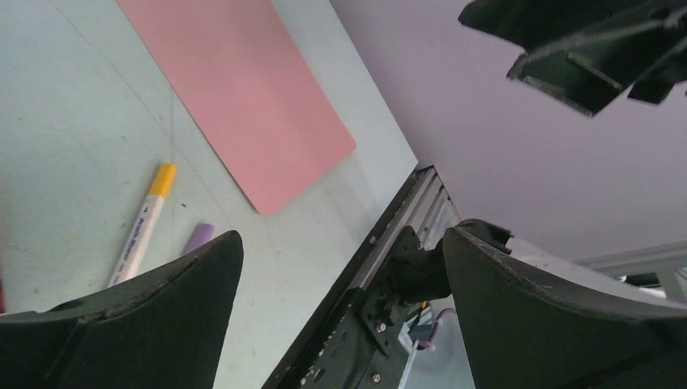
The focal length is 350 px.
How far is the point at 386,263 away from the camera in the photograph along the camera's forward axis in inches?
18.26

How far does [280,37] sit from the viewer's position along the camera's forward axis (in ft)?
1.510

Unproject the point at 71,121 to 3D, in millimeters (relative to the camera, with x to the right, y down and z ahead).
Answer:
(-192, -52, 241)

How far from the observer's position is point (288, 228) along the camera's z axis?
0.363m

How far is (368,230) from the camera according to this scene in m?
0.475

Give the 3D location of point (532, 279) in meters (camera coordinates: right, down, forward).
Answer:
(0.049, 0.022, 0.090)

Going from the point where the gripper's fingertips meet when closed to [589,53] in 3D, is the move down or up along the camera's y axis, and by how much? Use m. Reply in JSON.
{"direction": "up", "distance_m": 0.104}

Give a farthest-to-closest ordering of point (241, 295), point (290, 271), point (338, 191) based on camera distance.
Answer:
point (338, 191) > point (290, 271) > point (241, 295)

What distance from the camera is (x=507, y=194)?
2.223 feet

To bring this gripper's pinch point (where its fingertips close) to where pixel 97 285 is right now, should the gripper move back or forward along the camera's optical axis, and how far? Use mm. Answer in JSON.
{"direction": "forward", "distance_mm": 73}

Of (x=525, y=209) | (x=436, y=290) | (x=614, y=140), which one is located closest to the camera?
(x=436, y=290)

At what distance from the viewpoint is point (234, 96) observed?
36.4cm

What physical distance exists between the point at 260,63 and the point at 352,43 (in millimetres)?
309

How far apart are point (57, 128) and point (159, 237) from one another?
0.098 metres

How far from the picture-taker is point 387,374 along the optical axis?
398 millimetres

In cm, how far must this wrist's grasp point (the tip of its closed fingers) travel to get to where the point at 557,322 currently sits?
9.1

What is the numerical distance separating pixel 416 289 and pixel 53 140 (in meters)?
0.379

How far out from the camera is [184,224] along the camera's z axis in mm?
279

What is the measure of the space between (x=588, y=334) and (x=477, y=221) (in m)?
0.387

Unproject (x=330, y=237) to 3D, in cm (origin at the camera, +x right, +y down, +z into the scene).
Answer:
(-1.7, 4.8, 41.1)

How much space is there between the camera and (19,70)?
22.9 cm

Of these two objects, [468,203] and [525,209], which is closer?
[525,209]

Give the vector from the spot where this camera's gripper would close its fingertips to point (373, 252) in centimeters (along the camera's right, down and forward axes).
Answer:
(4.0, 5.8, 31.7)

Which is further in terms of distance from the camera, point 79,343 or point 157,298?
point 157,298

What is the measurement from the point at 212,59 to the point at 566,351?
1.255 ft

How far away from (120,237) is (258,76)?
23.9 cm

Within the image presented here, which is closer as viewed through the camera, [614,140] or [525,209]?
[614,140]
